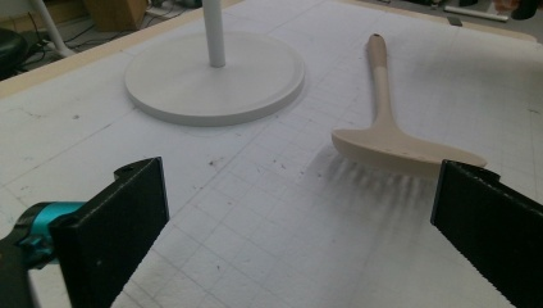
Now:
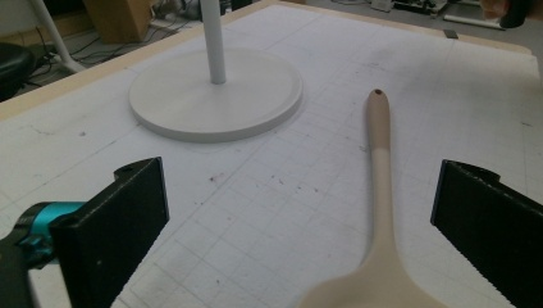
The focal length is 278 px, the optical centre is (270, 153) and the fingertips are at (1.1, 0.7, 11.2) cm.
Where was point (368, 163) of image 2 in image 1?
[373, 148]
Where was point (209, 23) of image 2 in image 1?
[209, 2]
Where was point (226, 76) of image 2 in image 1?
[225, 59]
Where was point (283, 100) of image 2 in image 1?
[285, 84]
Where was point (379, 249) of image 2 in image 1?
[388, 236]
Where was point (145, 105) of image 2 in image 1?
[141, 89]
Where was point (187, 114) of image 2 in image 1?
[185, 98]
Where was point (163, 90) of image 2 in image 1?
[160, 73]
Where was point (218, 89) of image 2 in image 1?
[217, 72]
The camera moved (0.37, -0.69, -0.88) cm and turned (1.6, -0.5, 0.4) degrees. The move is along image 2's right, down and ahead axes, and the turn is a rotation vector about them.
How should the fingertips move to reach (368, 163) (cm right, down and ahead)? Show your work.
Match in image 1: (373, 148)
Lens distortion: small
Corrected for the turn = (373, 148) rotated by (-1.6, 0.5, -0.4) degrees = (376, 155)
Disparity in x = 376 − 368 = 8 px, too small to triangulate
Depth by eye ≈ 25.7 cm
Right of the camera = (x − centre x) × depth ÷ focal length = (368 − 270) × 25.7 ÷ 278 = 9.1 cm
Down from the camera = (y − centre y) × depth ÷ focal length = (163 − 153) × 25.7 ÷ 278 = 0.9 cm
Offset = (right, down, depth) − fingertips = (9.1, 0.9, 25.7) − (1.1, 0.7, 11.2) = (8.0, 0.2, 14.5) cm
If I closed now, would that point be between the fingertips? no
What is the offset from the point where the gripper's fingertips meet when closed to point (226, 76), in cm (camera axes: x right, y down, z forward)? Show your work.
Match in image 1: (225, 59)
Lens distortion: small
Corrected for the turn = (225, 59) rotated by (-1.6, 0.5, -0.4) degrees = (227, 68)
Disparity in y = 68 − 76 = -8 px, too small to triangulate
Depth by eye ≈ 34.3 cm
Right of the camera = (x − centre x) × depth ÷ focal length = (226 − 270) × 34.3 ÷ 278 = -5.4 cm
Down from the camera = (y − centre y) × depth ÷ focal length = (76 − 153) × 34.3 ÷ 278 = -9.5 cm
Offset = (right, down, depth) − fingertips = (-5.4, -9.5, 34.3) − (1.1, 0.7, 11.2) = (-6.5, -10.2, 23.1) cm
If I closed now, would that point be between the fingertips? no
